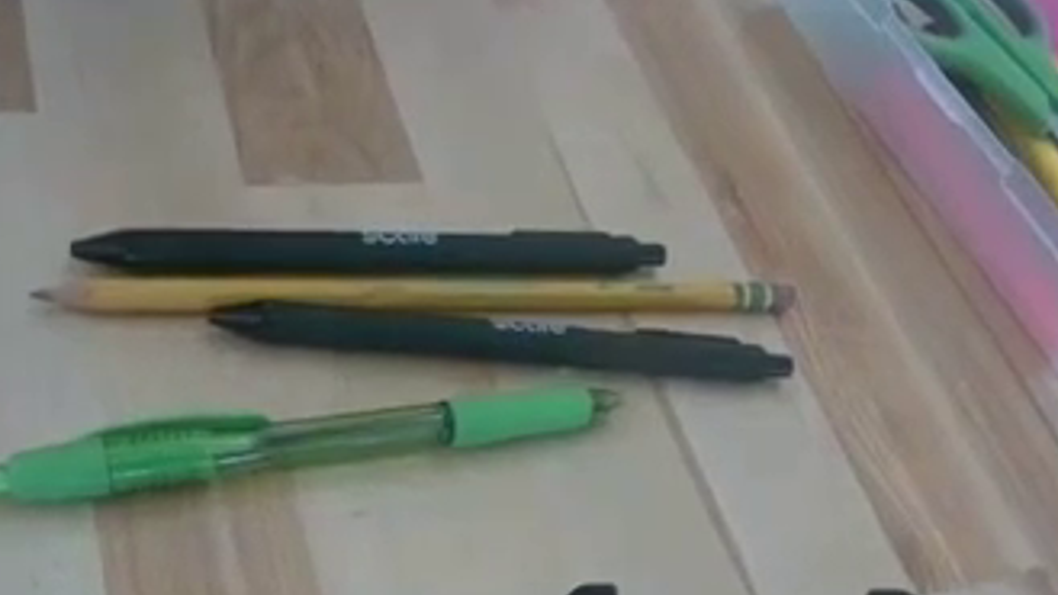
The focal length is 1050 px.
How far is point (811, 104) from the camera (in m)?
0.370
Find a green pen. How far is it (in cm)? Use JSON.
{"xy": [181, 451], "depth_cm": 20.9}
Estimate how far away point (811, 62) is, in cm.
38.4
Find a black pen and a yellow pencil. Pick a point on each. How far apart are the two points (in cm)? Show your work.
Black pen: at (274, 323), depth ≈ 23.6 cm
Yellow pencil: at (98, 294), depth ≈ 22.8 cm
Difference across the image ≈ 3.7 cm
Depth difference = 23.6 − 22.8 = 0.8 cm
Total distance = √(difference across the image² + depth difference²) = √(3.7² + 0.8²) = 3.8 cm
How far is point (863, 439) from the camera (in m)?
0.288
